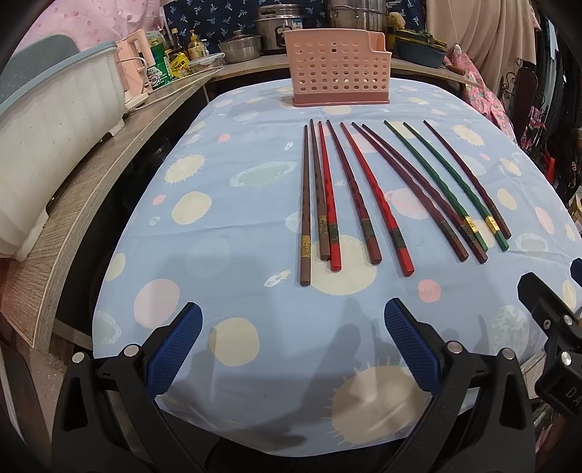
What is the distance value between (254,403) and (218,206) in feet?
0.584

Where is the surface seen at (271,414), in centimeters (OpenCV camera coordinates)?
(-1.2, 10.6, 10.1)

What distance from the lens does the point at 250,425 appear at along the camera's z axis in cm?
9.7

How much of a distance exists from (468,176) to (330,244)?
0.672ft

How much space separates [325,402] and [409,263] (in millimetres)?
111

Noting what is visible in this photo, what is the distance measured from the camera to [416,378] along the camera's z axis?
67 millimetres

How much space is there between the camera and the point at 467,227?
0.516 ft

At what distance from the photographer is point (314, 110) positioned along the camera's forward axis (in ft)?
1.090

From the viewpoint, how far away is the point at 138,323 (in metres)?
0.144

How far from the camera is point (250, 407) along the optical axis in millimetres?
105

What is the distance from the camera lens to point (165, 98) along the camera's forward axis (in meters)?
0.374

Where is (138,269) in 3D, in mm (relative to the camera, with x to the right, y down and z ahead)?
(-148, 33, 178)

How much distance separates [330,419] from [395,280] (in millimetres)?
104

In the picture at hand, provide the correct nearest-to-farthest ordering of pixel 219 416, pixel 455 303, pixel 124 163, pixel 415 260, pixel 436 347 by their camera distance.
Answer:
pixel 436 347, pixel 219 416, pixel 455 303, pixel 415 260, pixel 124 163

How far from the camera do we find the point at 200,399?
10.8cm

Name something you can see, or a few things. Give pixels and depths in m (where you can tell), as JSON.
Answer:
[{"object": "pink perforated utensil holder", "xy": [338, 69], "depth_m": 0.293}, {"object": "wooden counter", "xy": [95, 175]}, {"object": "white dish rack", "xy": [55, 120]}, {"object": "blue patterned tablecloth", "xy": [226, 226], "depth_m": 0.197}]

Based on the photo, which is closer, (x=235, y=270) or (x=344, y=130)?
(x=235, y=270)

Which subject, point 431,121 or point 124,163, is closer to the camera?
point 124,163
